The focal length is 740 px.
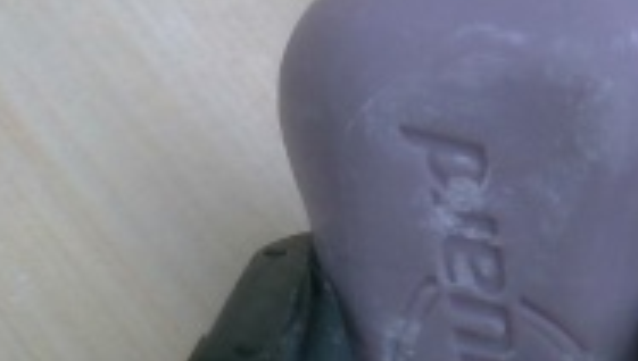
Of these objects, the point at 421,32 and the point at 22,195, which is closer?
the point at 421,32

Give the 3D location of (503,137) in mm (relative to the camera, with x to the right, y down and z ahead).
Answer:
(17, -4, 69)

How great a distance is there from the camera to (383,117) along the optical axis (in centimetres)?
7.0

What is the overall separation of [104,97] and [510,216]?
0.11 meters

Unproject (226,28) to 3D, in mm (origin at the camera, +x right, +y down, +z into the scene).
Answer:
(-19, -32, 164)

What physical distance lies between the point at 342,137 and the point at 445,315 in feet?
0.07

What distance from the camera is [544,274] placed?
7.0 centimetres

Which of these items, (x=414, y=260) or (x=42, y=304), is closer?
(x=414, y=260)

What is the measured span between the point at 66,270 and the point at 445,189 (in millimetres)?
100

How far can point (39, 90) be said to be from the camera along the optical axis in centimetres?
15.5

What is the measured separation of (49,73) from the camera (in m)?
0.16

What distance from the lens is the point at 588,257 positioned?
7.0 cm

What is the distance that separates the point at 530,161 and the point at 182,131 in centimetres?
10.1

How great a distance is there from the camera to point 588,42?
0.07 metres

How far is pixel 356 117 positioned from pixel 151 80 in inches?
3.81

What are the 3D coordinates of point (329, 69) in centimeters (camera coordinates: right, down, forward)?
(0.1, -1.0, 7.2)

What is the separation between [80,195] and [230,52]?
43 millimetres

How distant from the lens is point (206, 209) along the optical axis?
0.15m

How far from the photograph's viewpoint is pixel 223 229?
154mm

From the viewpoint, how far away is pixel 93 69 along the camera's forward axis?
0.16 meters

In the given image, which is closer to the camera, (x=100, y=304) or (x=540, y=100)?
(x=540, y=100)
